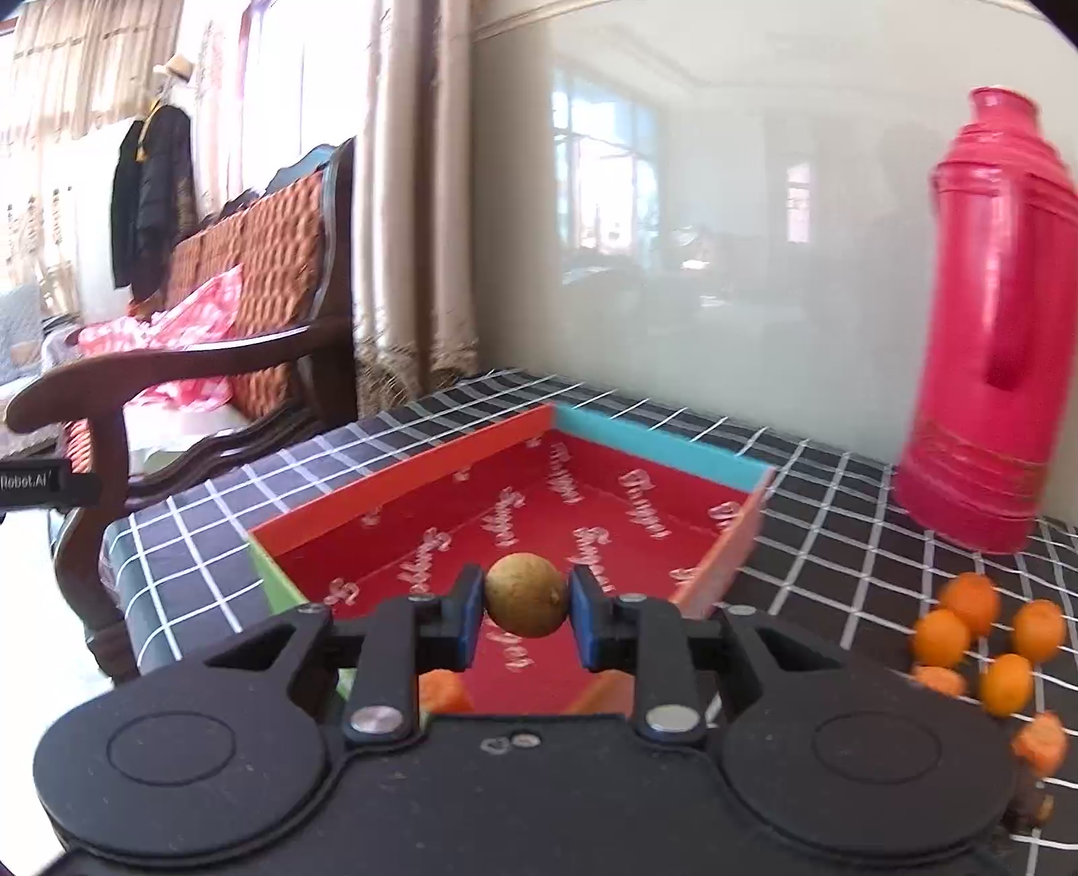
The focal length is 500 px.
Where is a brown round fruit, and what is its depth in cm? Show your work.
Pixel: (525, 591)
Edges: (526, 553), (526, 637)
Size in pixels = 637 − 553 = 84 px
True size ≈ 2.1 cm
Distance = focal length × true size / size in pixels = 500 × 2.1 / 84 = 12.5 cm
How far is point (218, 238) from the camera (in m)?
1.134
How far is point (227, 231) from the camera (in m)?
1.073
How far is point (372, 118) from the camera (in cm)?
54.4
